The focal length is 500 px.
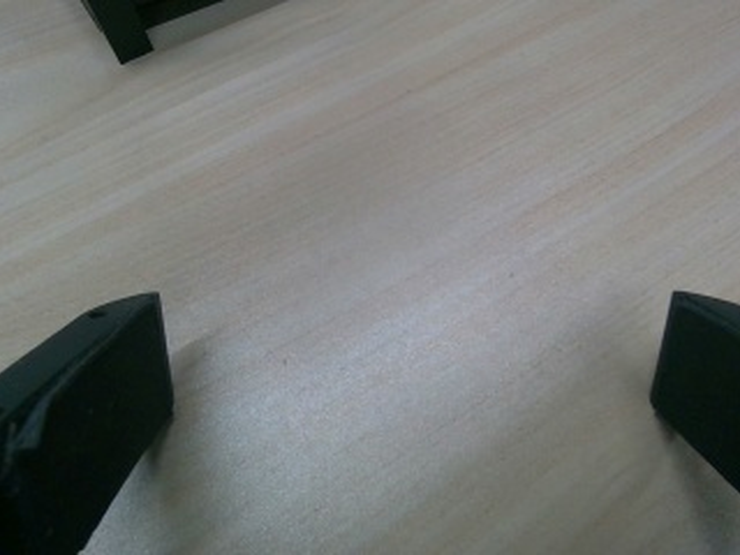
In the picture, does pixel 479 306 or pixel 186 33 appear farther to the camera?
pixel 186 33

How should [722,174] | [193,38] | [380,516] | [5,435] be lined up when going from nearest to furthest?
[5,435] → [380,516] → [722,174] → [193,38]

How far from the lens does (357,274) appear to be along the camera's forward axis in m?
0.11

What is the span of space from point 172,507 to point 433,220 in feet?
0.26

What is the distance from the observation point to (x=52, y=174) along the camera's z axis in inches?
4.91

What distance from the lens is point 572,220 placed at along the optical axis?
119 mm

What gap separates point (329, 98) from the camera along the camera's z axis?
0.448 feet

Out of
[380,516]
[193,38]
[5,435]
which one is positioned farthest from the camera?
[193,38]

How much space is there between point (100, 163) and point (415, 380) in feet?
0.31

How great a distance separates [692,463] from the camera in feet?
0.30

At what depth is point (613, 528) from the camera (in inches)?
3.51

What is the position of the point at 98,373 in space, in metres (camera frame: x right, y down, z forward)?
(-0.036, 0.013, 0.065)

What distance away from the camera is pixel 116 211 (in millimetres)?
120

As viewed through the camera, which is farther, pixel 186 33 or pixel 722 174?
pixel 186 33

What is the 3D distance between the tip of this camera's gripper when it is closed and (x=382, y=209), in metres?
0.03

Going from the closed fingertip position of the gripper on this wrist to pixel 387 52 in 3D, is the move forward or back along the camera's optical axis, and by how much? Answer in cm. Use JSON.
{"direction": "forward", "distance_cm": 3.1}

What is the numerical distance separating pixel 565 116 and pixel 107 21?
0.404 feet

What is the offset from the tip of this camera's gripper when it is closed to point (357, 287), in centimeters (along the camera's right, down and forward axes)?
(-1.0, -0.5, -0.3)

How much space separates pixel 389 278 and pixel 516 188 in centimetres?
4.0

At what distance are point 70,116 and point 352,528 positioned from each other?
0.12 meters

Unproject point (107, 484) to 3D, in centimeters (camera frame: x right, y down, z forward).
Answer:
(-3.6, 2.8, 6.8)

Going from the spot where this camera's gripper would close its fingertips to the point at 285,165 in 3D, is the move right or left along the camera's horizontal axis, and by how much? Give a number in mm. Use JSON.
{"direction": "left", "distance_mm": 29}

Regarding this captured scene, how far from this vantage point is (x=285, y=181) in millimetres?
124

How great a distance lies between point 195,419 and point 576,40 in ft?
0.47

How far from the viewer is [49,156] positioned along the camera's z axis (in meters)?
0.13

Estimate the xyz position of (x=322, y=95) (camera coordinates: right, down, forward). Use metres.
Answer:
(-0.013, -0.050, 0.137)
